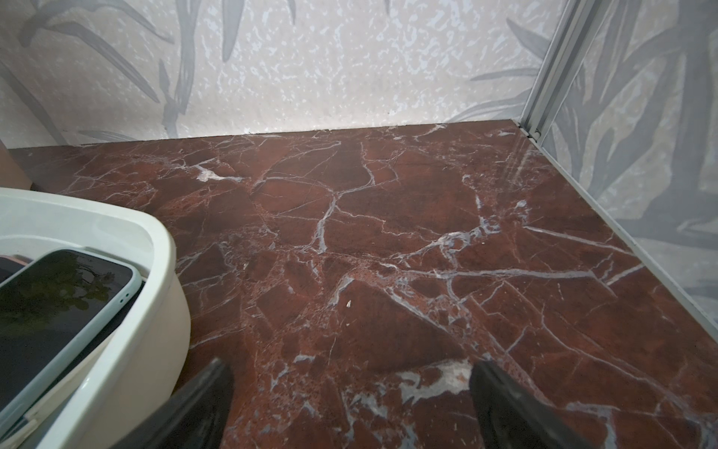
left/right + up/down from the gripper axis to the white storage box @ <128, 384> Move 10.1 centimeters to the left and 2.2 centimeters down.
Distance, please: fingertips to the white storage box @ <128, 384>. I'd put it at 10.4 centimeters.
